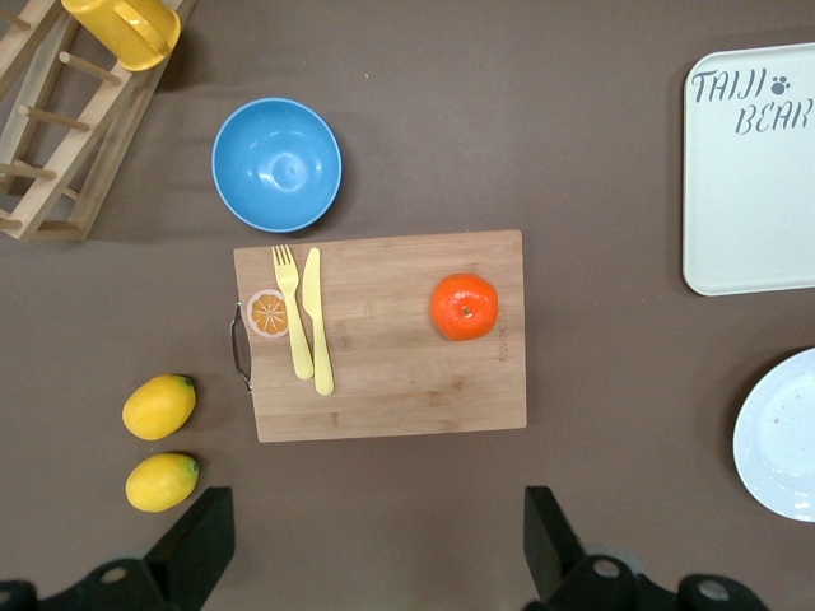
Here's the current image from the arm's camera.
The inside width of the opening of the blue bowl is 12.5 cm.
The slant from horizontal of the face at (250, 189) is 39 deg.
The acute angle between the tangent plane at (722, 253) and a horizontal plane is 0 deg.
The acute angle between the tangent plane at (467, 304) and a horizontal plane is 9 deg.
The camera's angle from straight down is 9 deg.
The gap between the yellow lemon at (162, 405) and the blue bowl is 20.0 cm.
